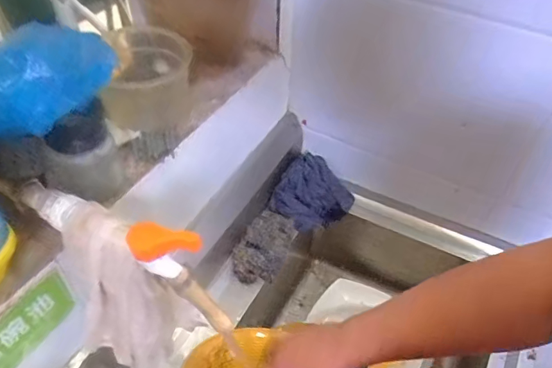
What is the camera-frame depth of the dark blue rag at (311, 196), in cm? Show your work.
Edge pixels: (285, 169), (346, 214)
Actual span parallel to the image plane ≈ 15.7 cm
Span in pixels = √((346 - 285)² + (214 - 169)²) = 76 px
Focal length ≈ 440 px
Depth = focal length × actual span / span in pixels = 440 × 15.7 / 76 = 90.9 cm
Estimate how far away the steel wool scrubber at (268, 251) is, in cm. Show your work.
Edge pixels: (284, 217), (241, 283)
Actual span parallel to the image plane ≈ 15.1 cm
Span in pixels = √((284 - 241)² + (283 - 217)²) = 79 px
Depth = focal length × actual span / span in pixels = 440 × 15.1 / 79 = 84.1 cm
